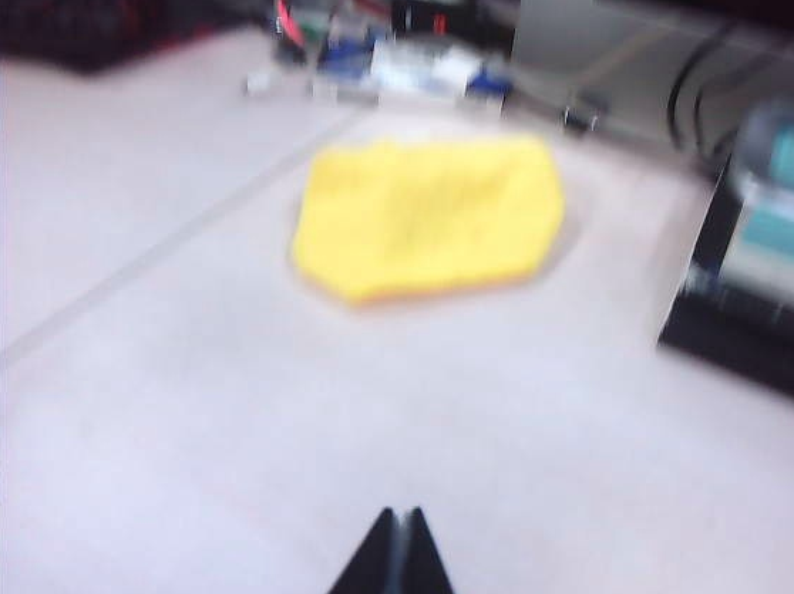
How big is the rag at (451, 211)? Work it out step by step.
True size ≈ 20.5 cm
Edges: (294, 232), (564, 197)
Apparent size = √((564 − 294)² + (232 − 197)²) = 272 px
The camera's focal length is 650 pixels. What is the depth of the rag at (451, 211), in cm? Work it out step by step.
Distance = focal length × true size ÷ apparent size = 650 × 20.5 ÷ 272 = 49.0 cm
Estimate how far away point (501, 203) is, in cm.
48.8
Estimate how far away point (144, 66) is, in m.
0.641
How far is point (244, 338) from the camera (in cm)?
39.1
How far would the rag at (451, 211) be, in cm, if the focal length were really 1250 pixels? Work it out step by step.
Distance = focal length × true size ÷ apparent size = 1250 × 20.5 ÷ 272 = 94.2 cm
